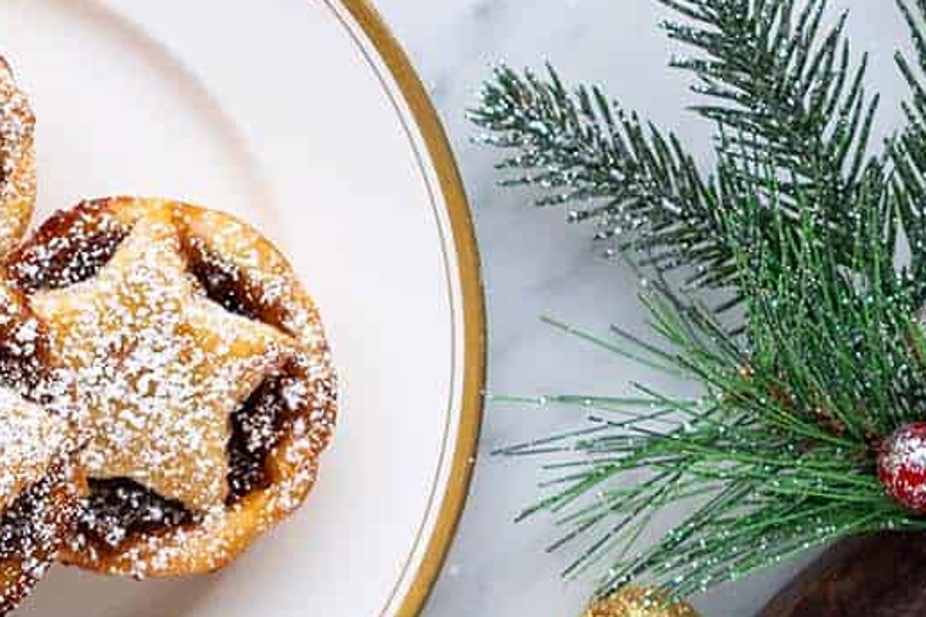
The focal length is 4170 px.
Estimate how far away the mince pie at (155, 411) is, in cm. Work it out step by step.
Opposite edges: (172, 201), (172, 579)
Real span ≈ 7.3 cm
Span in the image = 579 − 201 = 378 px
Distance from the camera = focal length × real span / span in the image = 4170 × 7.3 / 378 = 80.5 cm
